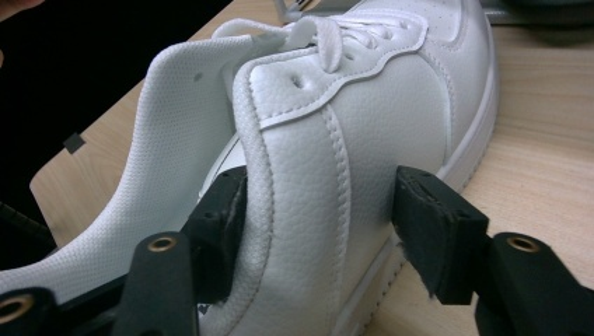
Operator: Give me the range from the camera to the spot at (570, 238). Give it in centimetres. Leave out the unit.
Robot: 12.2
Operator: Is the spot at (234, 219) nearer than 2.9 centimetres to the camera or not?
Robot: No
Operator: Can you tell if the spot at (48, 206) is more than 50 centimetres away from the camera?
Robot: No
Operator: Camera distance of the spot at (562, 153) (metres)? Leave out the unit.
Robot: 0.143
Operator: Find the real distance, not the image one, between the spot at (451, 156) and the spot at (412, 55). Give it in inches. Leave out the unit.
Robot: 1.8
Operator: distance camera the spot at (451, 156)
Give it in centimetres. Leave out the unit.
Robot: 12.8
